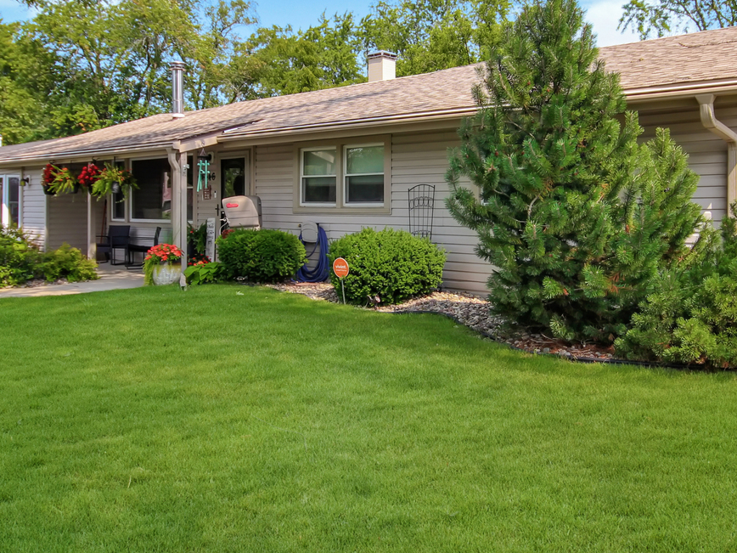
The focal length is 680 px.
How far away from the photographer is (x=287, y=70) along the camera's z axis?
3380 cm

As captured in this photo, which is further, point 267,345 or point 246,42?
point 246,42

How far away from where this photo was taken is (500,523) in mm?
3241

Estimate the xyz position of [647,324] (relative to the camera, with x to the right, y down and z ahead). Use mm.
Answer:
(2389, 398, 5818)

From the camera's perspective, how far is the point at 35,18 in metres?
33.2

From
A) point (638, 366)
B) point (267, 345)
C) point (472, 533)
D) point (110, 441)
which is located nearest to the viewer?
point (472, 533)

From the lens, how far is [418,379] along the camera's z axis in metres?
5.75

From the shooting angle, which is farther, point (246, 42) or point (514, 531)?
point (246, 42)

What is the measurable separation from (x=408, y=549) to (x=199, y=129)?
38.4ft

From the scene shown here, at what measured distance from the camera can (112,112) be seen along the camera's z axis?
115ft

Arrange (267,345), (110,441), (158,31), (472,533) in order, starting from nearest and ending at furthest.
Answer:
(472,533)
(110,441)
(267,345)
(158,31)

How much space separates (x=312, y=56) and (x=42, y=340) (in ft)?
95.3

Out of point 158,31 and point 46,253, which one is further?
point 158,31

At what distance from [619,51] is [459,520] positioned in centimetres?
966

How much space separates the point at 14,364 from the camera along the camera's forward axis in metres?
6.39

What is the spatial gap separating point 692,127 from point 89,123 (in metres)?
24.1

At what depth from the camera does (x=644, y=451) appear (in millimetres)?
4088

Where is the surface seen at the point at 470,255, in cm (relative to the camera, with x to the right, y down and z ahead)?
(150, -33, 998)

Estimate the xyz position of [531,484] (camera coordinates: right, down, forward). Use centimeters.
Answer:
(87, 110, 367)

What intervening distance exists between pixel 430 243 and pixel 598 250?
3.93 meters

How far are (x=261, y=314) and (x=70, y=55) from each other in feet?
103

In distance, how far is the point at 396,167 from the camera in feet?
35.3

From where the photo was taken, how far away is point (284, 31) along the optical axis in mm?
34716
